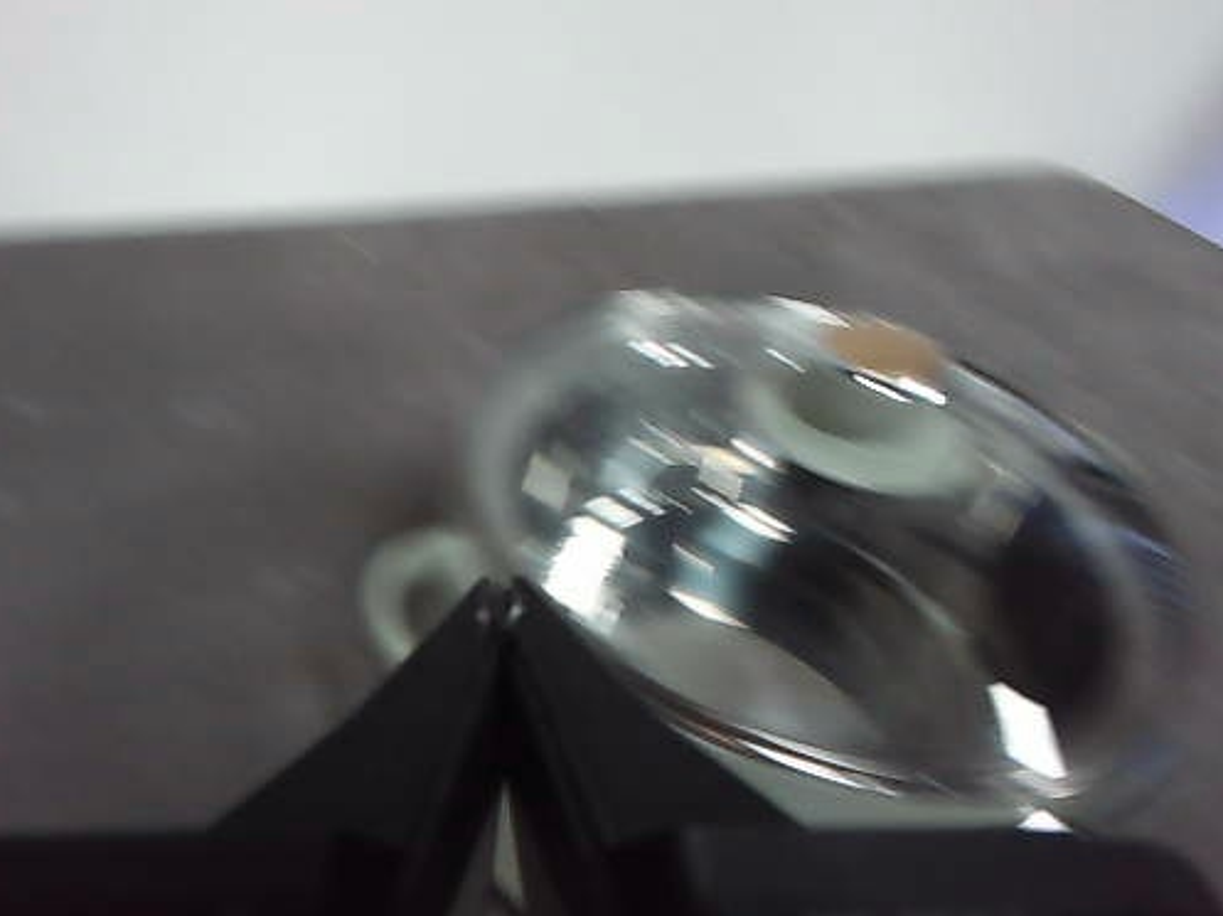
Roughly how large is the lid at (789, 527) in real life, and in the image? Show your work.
Actual span ≈ 22.5 cm
Edges: (475, 425), (1177, 653)
Apparent span = √((1177 - 475)² + (653 - 425)²) = 738 px
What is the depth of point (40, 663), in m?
0.433
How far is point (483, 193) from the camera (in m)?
0.811
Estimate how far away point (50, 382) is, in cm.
57.7
